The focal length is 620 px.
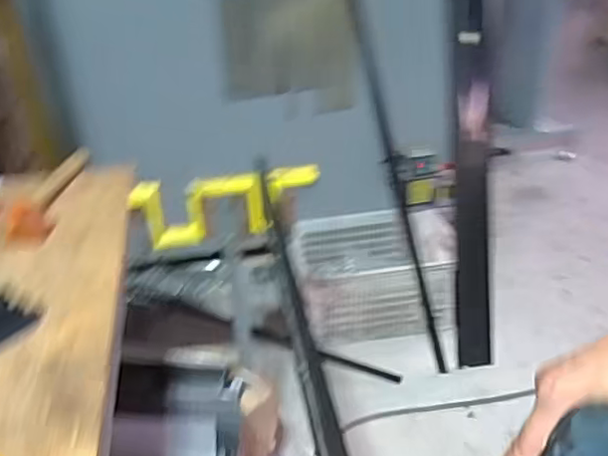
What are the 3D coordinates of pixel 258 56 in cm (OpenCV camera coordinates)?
(-14.4, -52.9, 192.2)

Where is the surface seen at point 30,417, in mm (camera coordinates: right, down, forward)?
(-298, 206, 643)

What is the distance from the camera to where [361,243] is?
2230mm

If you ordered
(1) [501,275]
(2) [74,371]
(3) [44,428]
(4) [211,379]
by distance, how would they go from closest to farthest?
(3) [44,428]
(2) [74,371]
(4) [211,379]
(1) [501,275]

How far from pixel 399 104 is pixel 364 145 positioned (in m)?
0.176

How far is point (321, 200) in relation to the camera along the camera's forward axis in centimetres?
214.8

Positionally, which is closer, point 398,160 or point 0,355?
point 0,355

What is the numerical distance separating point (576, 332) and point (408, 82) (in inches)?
38.86

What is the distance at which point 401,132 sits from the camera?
6.941 ft

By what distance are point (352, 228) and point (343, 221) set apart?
4.5 cm

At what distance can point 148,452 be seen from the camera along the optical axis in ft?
3.496

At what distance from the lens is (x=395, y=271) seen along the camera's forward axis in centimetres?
195.7

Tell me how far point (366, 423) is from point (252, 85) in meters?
1.075

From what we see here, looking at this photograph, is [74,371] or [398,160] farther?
[398,160]

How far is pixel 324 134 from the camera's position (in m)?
2.078

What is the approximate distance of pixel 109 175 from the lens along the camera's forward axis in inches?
46.85

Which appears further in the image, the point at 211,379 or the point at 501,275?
the point at 501,275

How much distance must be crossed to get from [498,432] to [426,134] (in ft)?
3.180

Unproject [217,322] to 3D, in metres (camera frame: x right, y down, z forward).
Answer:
(-0.277, 0.299, 1.942)

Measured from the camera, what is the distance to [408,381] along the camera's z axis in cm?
188.6

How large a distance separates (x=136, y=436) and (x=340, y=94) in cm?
132.2

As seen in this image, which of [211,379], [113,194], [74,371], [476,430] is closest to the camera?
[74,371]

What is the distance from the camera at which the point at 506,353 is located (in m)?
2.072
